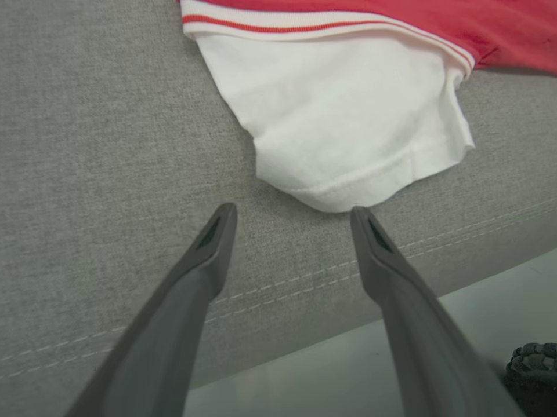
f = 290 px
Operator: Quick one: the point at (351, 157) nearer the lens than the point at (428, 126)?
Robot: Yep.
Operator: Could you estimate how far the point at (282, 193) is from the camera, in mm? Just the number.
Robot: 122
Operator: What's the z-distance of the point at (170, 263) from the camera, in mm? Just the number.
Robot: 109
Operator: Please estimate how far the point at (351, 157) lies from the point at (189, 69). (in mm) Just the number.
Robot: 82
